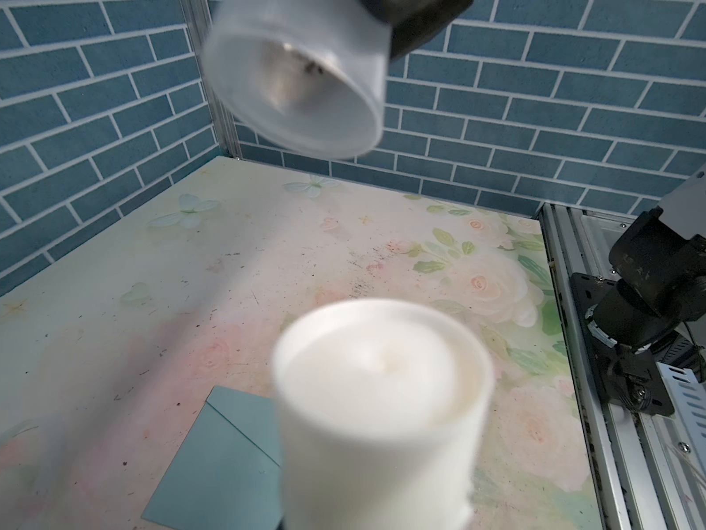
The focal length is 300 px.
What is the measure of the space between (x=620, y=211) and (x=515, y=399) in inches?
19.60

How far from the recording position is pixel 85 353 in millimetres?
346

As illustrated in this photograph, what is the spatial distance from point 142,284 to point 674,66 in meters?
0.821

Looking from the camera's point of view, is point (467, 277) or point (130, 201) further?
point (130, 201)

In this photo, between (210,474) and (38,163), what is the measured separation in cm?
47.0

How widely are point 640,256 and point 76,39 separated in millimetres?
764

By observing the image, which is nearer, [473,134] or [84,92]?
[84,92]

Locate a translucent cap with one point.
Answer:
(295,83)

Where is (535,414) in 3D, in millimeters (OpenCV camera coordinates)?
(197, 150, 300)

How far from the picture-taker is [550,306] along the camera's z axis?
411 mm

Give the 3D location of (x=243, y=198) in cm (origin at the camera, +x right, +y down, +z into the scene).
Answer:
(-21.1, -11.7, 59.5)

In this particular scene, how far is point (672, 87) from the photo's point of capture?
45.5 cm

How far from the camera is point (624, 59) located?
0.455 metres

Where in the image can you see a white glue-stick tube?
(378, 413)

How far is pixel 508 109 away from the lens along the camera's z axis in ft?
1.769

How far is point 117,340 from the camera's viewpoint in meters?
0.360

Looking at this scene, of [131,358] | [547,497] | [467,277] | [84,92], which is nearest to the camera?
[547,497]

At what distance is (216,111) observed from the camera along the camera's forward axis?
71.1 centimetres

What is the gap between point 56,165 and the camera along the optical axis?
460mm
